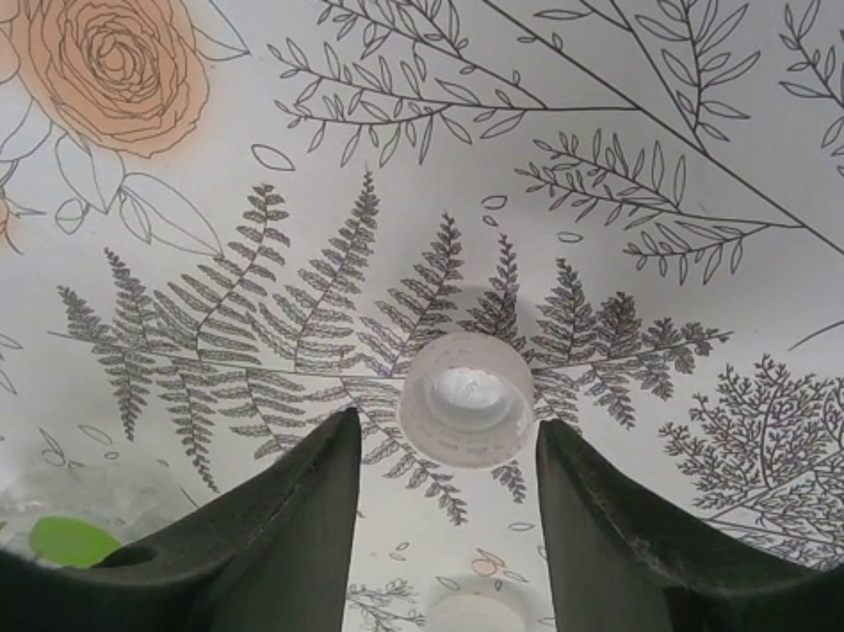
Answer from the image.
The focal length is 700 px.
- lateral offset of the white cap at (467,399) from the gripper fingers?
- right: 0.4 cm
